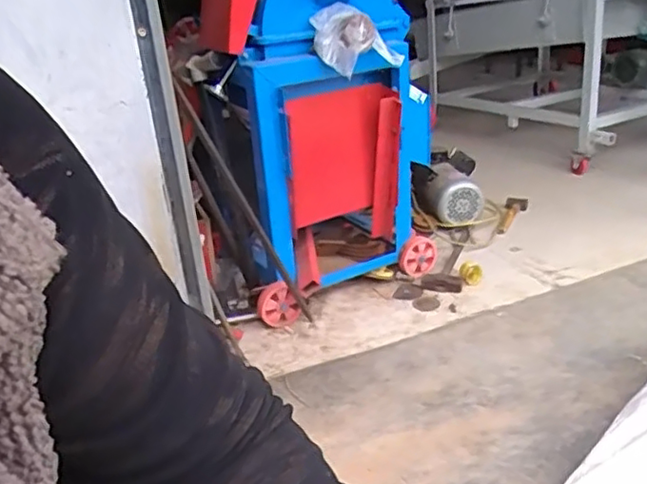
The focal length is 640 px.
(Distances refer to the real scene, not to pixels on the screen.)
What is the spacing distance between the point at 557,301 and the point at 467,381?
0.391 meters

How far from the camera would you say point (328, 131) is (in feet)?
5.059

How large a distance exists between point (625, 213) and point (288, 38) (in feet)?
3.924

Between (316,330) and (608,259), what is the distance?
30.21 inches

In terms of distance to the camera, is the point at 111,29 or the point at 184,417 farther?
the point at 111,29

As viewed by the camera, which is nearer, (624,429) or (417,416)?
(624,429)

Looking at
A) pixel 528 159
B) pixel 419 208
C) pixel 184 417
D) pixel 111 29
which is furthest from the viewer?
pixel 528 159

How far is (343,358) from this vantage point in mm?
1395

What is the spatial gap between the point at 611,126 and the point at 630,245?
0.865 metres

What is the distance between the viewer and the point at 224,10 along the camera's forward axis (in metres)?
1.380

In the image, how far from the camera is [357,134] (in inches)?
59.50

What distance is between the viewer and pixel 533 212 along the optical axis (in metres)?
1.957

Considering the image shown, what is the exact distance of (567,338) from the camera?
1393 mm

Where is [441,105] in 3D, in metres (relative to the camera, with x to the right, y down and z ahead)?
(0.485, -0.565, 2.608)

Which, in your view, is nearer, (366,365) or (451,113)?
(366,365)

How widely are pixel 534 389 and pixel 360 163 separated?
65.1 cm

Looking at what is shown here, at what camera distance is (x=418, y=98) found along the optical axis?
1.558m

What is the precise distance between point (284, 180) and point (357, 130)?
10.02 inches

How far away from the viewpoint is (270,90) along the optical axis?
50.67 inches

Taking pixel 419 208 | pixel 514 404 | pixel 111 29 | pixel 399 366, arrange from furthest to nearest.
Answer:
pixel 419 208
pixel 399 366
pixel 514 404
pixel 111 29

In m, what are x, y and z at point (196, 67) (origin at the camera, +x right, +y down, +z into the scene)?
(-0.275, -0.379, 1.381)

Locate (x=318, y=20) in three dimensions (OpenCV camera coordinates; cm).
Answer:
(-1.0, -44.9, 128.4)

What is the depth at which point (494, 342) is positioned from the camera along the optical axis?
1.394m
